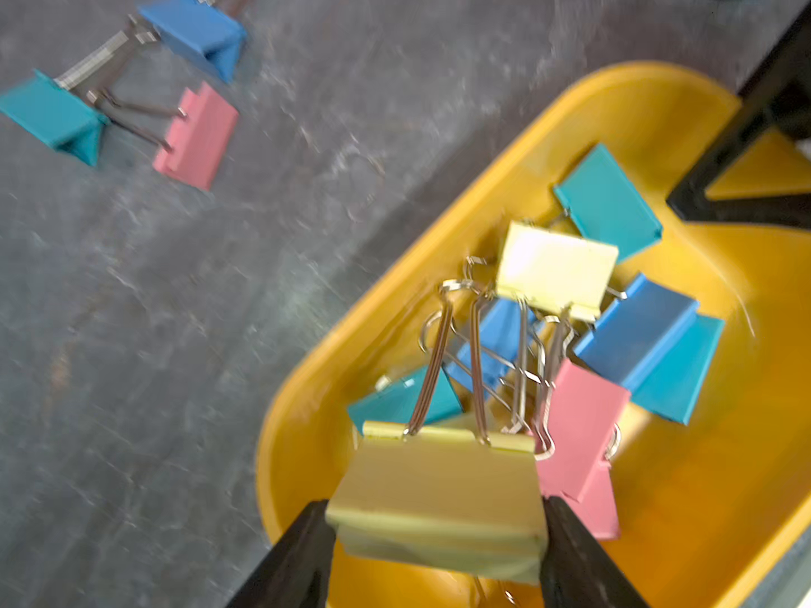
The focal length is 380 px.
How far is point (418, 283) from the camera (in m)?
0.17
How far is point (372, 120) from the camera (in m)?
0.23
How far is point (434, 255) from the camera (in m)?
0.15
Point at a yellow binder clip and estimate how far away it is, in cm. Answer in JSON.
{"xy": [436, 495], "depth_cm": 9.1}
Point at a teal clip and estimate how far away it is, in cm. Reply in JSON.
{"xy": [37, 103], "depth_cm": 22.4}
